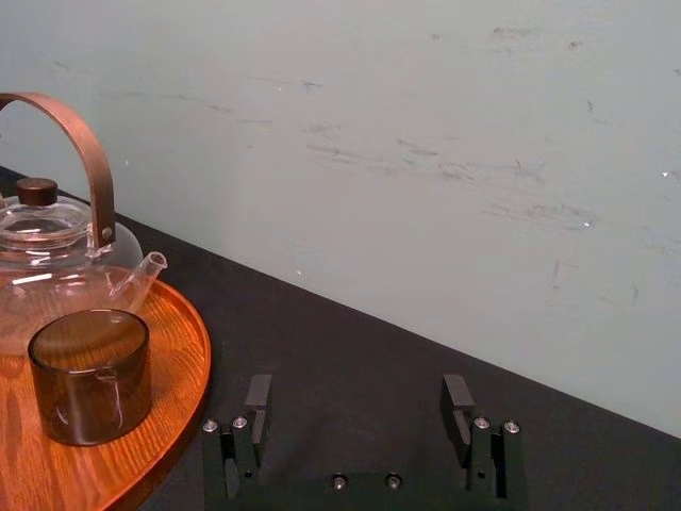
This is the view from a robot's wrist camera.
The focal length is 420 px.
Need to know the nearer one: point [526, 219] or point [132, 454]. point [132, 454]
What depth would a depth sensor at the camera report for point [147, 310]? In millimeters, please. about 391 millimeters
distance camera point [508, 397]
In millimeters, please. about 365 millimeters
